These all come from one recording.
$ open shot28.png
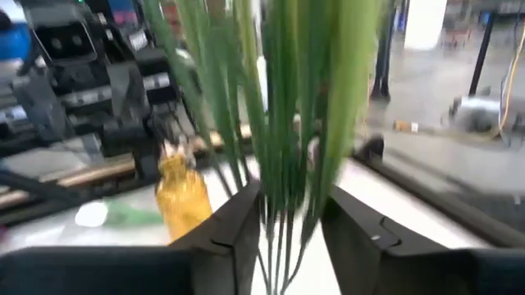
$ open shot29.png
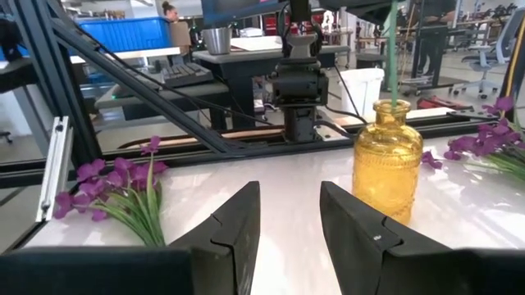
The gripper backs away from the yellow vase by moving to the left.
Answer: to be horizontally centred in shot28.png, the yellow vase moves right.
